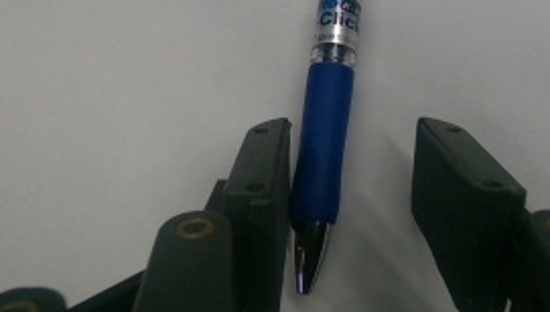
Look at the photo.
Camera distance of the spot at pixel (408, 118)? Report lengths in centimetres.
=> Roughly 11.0 centimetres from the viewpoint.
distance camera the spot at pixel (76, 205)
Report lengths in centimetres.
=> I'd estimate 11.1 centimetres.
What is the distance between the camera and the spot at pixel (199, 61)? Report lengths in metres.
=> 0.118 metres or so.
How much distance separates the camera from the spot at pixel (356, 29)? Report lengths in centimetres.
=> The depth is 11.0 centimetres.
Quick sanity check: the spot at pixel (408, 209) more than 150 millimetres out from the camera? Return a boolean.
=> false
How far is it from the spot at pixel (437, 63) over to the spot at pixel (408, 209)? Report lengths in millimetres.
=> Around 40 millimetres, point to point.
